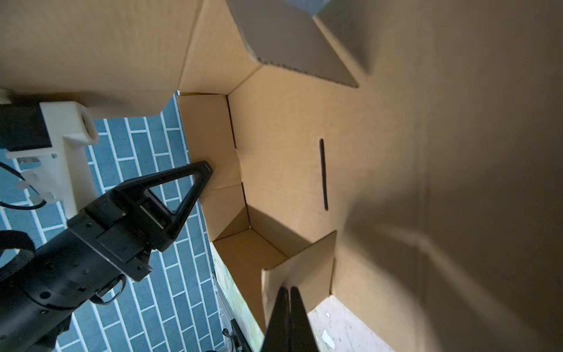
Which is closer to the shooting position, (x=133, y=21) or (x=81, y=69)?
(x=133, y=21)

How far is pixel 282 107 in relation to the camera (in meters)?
0.142

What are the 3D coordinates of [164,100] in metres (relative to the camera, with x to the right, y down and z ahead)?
(-0.120, -0.078, 0.195)

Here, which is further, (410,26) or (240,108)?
(240,108)

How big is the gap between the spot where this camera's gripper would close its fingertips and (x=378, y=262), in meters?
0.052

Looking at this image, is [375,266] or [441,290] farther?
[375,266]

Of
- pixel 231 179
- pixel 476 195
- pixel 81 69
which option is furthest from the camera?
pixel 231 179

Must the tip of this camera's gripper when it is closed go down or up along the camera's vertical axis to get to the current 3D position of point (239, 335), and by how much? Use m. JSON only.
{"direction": "down", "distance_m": 0.282}

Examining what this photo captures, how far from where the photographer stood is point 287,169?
154mm

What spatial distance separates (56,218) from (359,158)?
68.5 centimetres

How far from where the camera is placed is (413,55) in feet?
0.233

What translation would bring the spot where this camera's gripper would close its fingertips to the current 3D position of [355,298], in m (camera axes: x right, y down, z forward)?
(0.045, 0.018, 0.032)

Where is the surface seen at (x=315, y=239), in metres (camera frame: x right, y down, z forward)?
(0.021, 0.038, 0.146)

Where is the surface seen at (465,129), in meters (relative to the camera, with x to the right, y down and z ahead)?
(0.058, -0.017, 0.064)

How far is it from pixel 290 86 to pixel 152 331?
78.6cm

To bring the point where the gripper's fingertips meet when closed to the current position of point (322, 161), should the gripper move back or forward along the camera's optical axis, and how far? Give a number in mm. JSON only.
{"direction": "forward", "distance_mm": 26}

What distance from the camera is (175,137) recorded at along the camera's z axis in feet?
1.922

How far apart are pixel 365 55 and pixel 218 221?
211mm

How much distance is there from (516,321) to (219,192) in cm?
22.9

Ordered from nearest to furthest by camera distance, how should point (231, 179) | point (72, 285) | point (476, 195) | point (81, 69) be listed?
point (476, 195)
point (81, 69)
point (72, 285)
point (231, 179)

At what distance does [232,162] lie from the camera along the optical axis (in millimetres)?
234

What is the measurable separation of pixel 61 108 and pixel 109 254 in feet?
0.359

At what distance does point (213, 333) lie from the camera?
0.712 meters

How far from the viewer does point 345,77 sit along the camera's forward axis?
3.43 inches

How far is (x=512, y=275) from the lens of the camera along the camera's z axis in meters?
0.062

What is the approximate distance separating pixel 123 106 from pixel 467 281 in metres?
0.273

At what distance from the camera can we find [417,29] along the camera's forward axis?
0.069m
